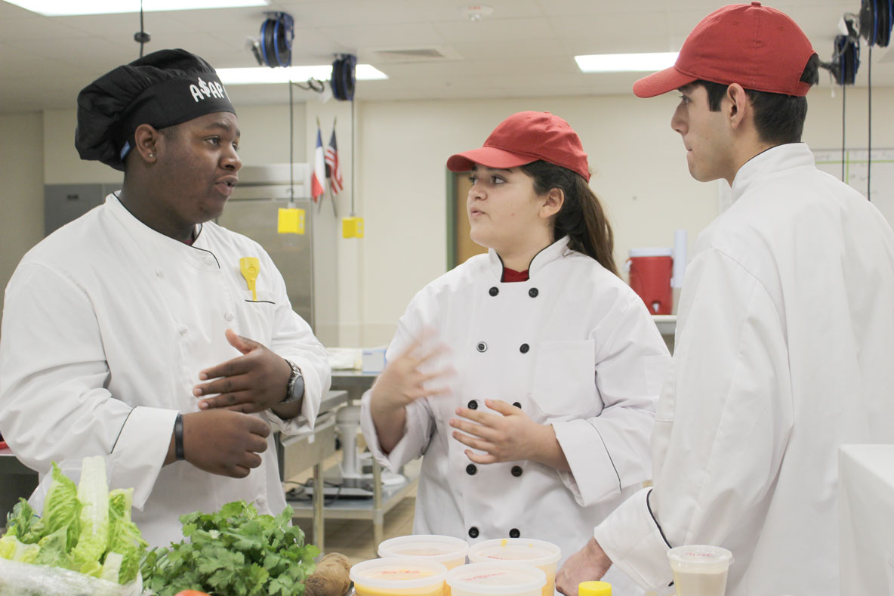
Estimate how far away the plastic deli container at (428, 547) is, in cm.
122.9
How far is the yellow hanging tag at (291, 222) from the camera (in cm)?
507.4
